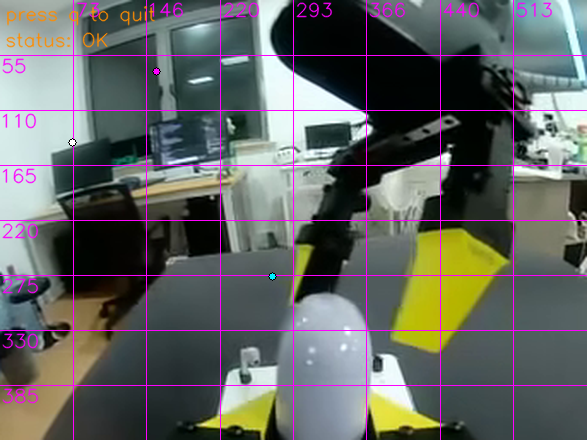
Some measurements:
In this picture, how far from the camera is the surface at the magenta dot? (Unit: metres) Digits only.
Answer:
2.74
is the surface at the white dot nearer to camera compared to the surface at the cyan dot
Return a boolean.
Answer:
false
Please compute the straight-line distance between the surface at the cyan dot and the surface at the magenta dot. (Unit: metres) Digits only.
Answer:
2.83
